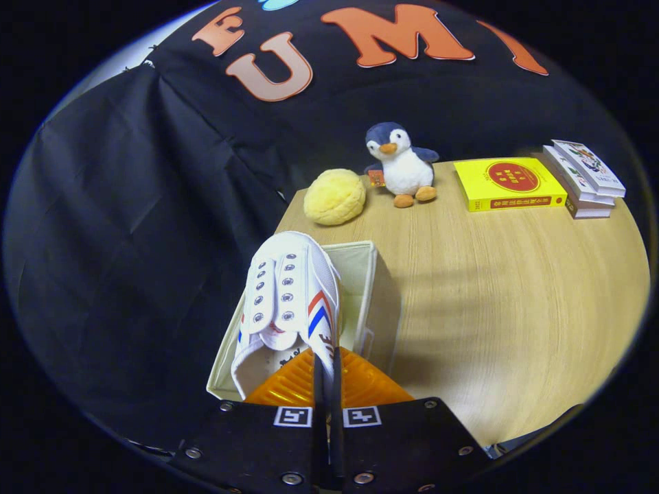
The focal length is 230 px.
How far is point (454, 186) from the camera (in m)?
0.472
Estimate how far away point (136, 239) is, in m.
0.623
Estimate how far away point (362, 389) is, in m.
0.090
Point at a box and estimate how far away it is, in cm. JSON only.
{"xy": [370, 300], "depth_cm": 22.8}
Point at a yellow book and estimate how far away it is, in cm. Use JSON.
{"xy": [507, 182], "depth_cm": 35.5}
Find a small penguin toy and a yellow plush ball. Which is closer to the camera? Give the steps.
Small penguin toy: at (406, 160), depth ≈ 43.4 cm
Yellow plush ball: at (336, 191), depth ≈ 49.4 cm
Comparison: 43.4 < 49.4
Closer: small penguin toy
